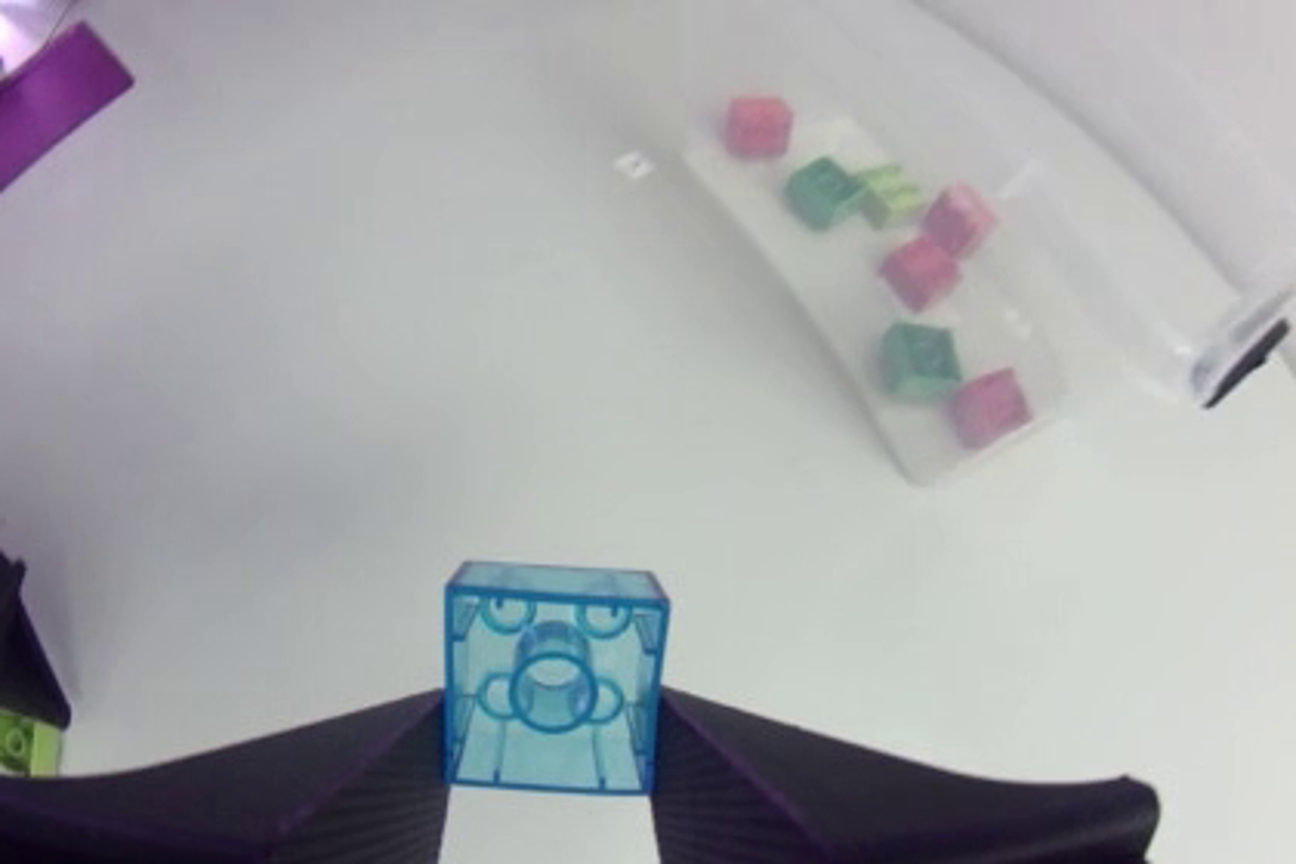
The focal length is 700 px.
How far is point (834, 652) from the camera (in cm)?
27.1
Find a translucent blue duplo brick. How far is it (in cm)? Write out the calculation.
Pixel: (560, 680)
Endpoints: (447, 672), (662, 685)
Apparent size = √((662 − 447)² + (685 − 672)²) = 215 px
Actual size ≈ 3.1 cm
Depth = focal length × actual size ÷ apparent size = 700 × 3.1 ÷ 215 = 10.1 cm
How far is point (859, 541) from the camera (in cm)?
28.5
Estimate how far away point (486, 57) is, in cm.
39.0
